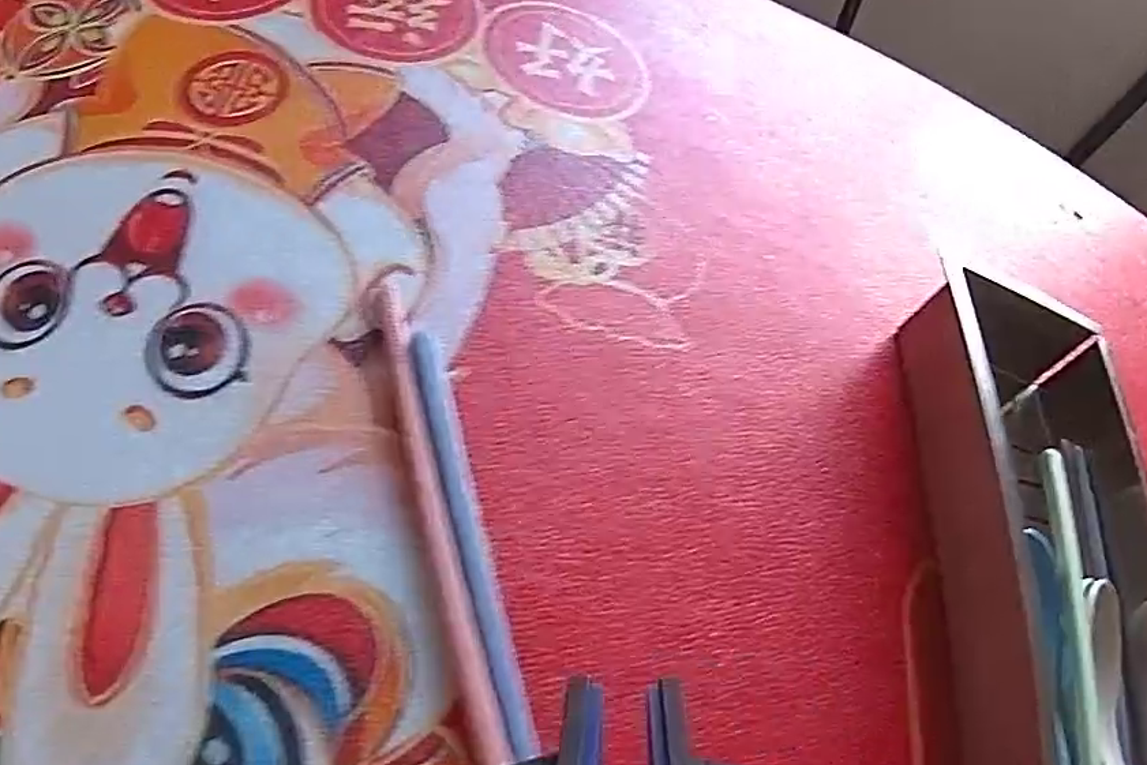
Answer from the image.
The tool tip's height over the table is 0.063 m.
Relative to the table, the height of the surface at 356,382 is 0.000 m.
